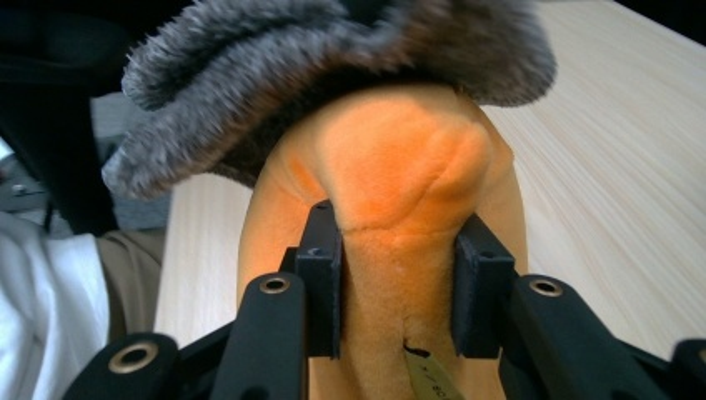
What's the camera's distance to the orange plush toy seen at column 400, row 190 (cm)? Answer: Looking through the camera, the orange plush toy seen at column 400, row 190 is about 7.8 cm away.
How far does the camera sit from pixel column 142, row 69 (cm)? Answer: Looking through the camera, pixel column 142, row 69 is about 10.7 cm away.
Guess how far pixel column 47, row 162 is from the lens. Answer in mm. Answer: Measured from the camera, pixel column 47, row 162 is 388 mm away.
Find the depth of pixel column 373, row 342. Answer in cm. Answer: From where the picture was taken, pixel column 373, row 342 is about 8.3 cm away.
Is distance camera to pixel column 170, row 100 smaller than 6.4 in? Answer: Yes
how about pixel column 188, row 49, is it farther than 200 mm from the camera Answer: No
